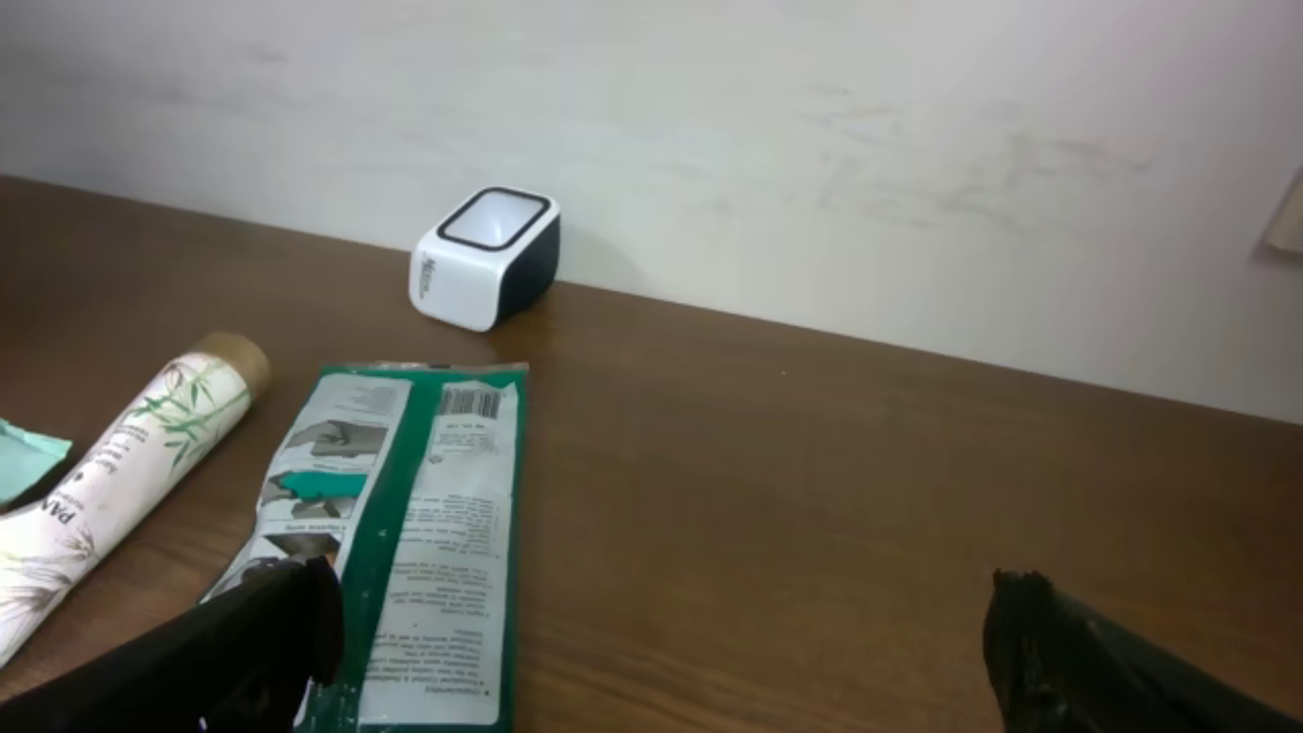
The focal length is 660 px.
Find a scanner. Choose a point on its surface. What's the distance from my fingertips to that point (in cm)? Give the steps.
Where the fingertips would meet: pixel (644, 606), depth ≈ 9.5 cm
Scanner: pixel (485, 257), depth ≈ 52.5 cm
Ahead = object depth − fingertip depth = 52.5 − 9.5 = 43.0 cm
Right of the fingertips ≈ -12.7 cm
Down from the fingertips ≈ -11.9 cm
Total distance = √(ahead² + right² + down²) = √(43.0² + (-12.7)² + (-11.9)²) = 46.4 cm
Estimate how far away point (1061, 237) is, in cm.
52.8
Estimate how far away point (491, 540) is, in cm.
31.7
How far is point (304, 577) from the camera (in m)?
0.092
